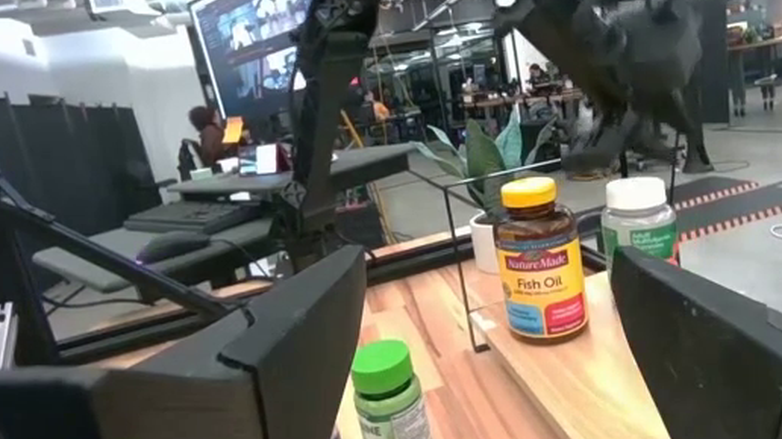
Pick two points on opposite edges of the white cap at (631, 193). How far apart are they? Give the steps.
Real size ≈ 5.3 cm
Edges: (606, 193), (664, 193)
Apparent size = 664 − 606 = 58 px
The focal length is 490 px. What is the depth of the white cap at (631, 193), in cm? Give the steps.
Depth = focal length × real size ÷ apparent size = 490 × 5.3 ÷ 58 = 44.8 cm
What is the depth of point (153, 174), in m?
4.420
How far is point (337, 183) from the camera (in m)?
1.110
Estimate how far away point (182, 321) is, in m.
0.702
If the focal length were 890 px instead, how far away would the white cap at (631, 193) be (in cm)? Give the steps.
Depth = focal length × real size ÷ apparent size = 890 × 5.3 ÷ 58 = 81.3 cm
